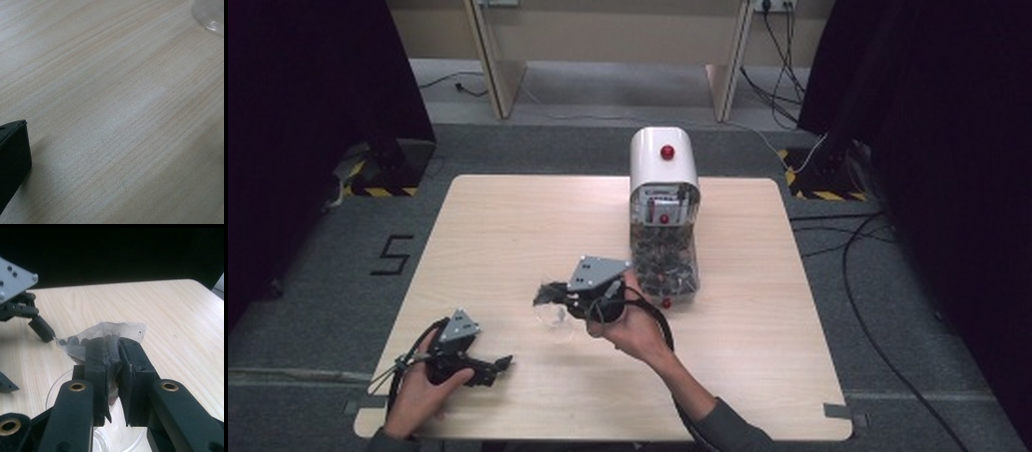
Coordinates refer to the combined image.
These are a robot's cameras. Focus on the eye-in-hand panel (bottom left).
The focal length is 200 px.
- I need to know which is nearer the camera, pixel x=191, y=260 or pixel x=182, y=329. Use a full sentence.
- When pixel x=191, y=260 and pixel x=182, y=329 are compared by distance to the camera, the closer is pixel x=182, y=329.
- Is pixel x=46, y=388 nearer to the camera than pixel x=157, y=310, or the other way round? Use a full sentence.
- Between pixel x=157, y=310 and pixel x=46, y=388, the one that comes first in depth is pixel x=46, y=388.
- distance from camera to pixel x=1, y=252, in centimetres? Tell me briefly.
- The distance between the lens and pixel x=1, y=252 is 66.9 centimeters.
- What's the range from the camera to pixel x=147, y=387, in centimetres? Tell me briefly.
- The image puts pixel x=147, y=387 at a depth of 7.6 centimeters.
- Work out how far pixel x=141, y=377 is from pixel x=157, y=310. Report lengths in centimetres. Use a full sentence.
- In the real scene, pixel x=141, y=377 and pixel x=157, y=310 are separated by 34.9 centimeters, point to point.
- Estimate the distance between the camera and pixel x=141, y=377. Report lengths in centimetres. Tell me briefly.
- Pixel x=141, y=377 has a depth from the camera of 7.5 centimeters.
